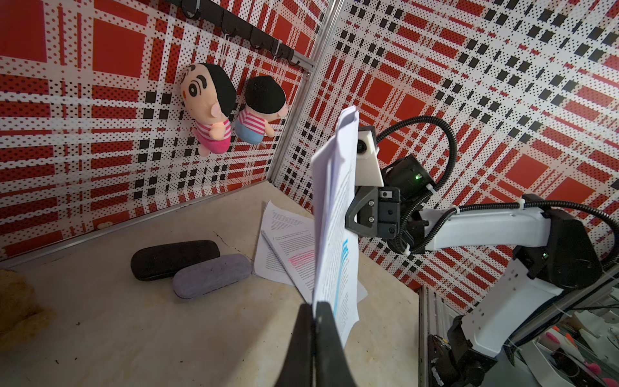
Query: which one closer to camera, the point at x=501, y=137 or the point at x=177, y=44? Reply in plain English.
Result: For the point at x=501, y=137 versus the point at x=177, y=44, closer to the camera is the point at x=177, y=44.
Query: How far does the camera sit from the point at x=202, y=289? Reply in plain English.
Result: The camera sees the point at x=202, y=289 at a depth of 42.2 cm.
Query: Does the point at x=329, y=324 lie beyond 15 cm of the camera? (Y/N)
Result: N
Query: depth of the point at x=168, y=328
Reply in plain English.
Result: From the lens, the point at x=168, y=328 is about 37.6 cm away.
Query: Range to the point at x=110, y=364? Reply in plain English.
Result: The point at x=110, y=364 sits 31.5 cm from the camera.
